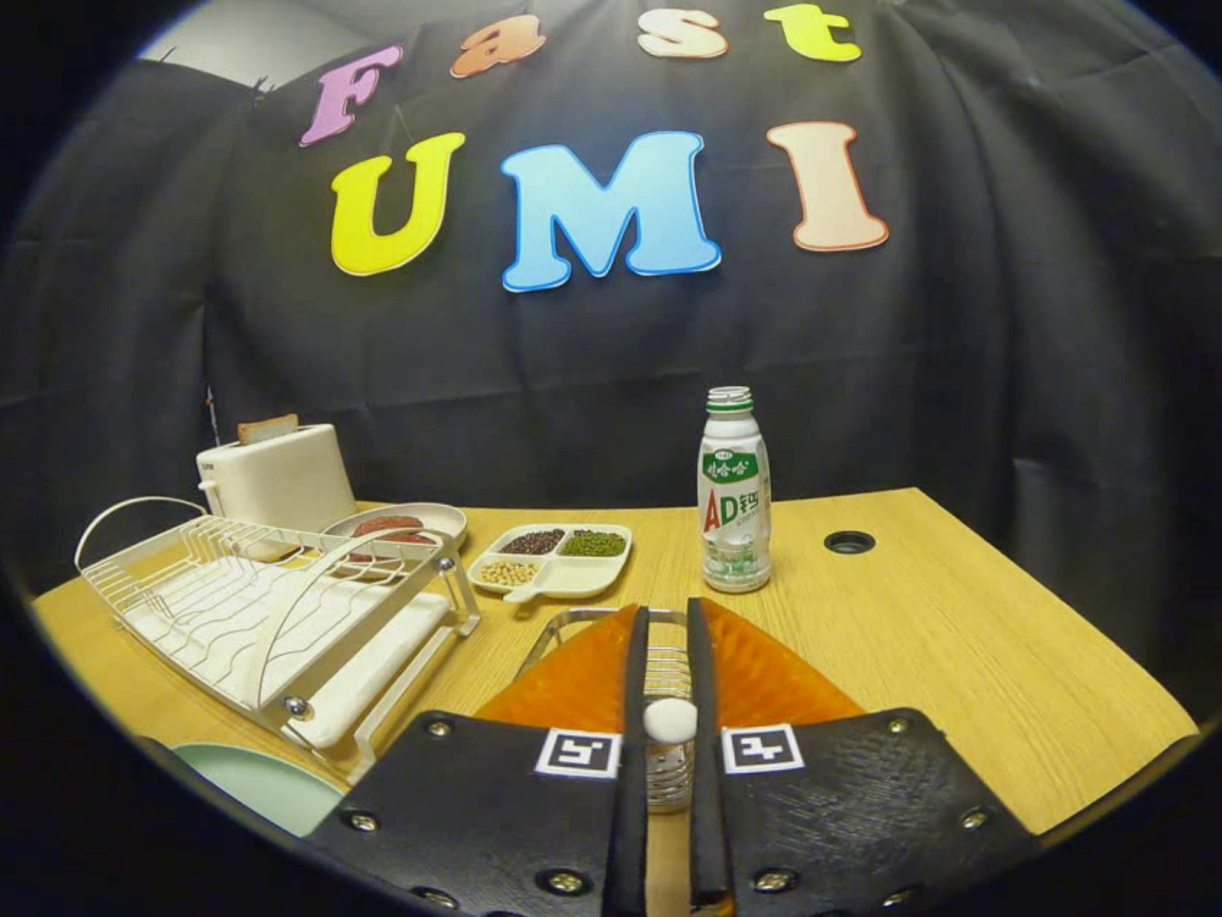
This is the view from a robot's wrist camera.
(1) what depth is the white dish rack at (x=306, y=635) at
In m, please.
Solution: The depth is 0.266 m.
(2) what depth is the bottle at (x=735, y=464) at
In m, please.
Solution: The depth is 0.357 m.
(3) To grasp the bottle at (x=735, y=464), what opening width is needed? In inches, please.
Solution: Best guess: 2.2 in.
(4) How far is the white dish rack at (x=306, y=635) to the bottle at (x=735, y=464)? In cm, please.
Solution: About 40.8 cm apart.
